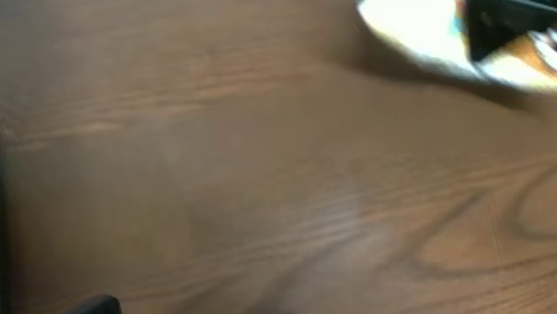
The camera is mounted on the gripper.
In this image, which is closer: point x=267, y=311 or point x=110, y=167? Answer in a sentence.
Answer:
Point x=267, y=311 is closest.
So how far away from us is point x=200, y=282 in this picture in meters? Tell me briefly.
Answer:
Estimated at 0.434m.
How big is the depth gap between point x=296, y=66 and point x=34, y=286 in meters? Answer in a sentence.
Answer:
That's about 0.115m.
Could you estimate how far point x=441, y=157 is from the camera in meters? Tell me briefly.
Answer:
Close to 0.480m.
Does point x=215, y=259 lie beyond 0.19m of the camera? (yes/no)
Answer:
Yes.
